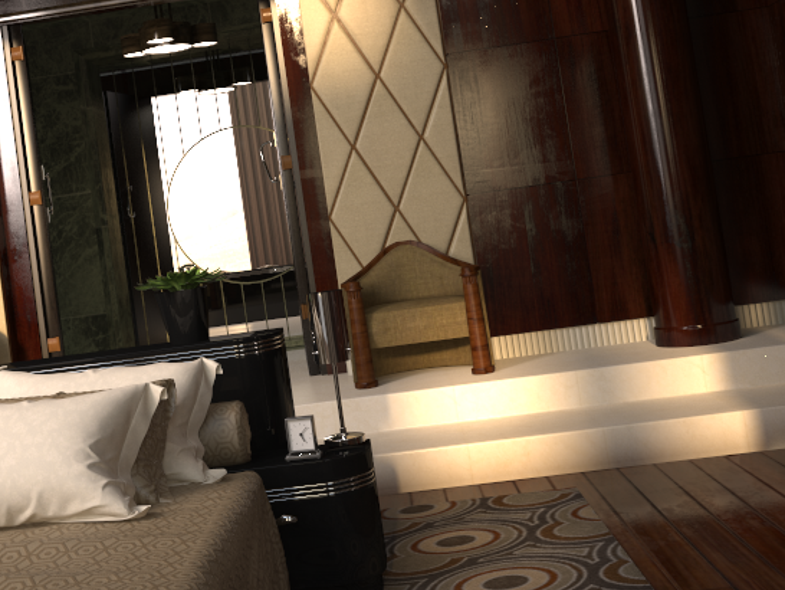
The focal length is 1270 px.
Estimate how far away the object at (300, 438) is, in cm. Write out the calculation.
Edge pixels: (302, 415), (302, 459)
True size ≈ 10.8 cm
Size in the image = 459 - 415 = 44 px
Depth = focal length * true size / size in the image = 1270 * 10.8 / 44 = 311.7 cm
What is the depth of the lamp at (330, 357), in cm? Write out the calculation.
Edge pixels: (326, 290), (345, 446)
True size ≈ 40.1 cm
Size in the image = sqrt((345 - 326)^2 + (446 - 290)^2) = 157 px
Depth = focal length * true size / size in the image = 1270 * 40.1 / 157 = 324.4 cm
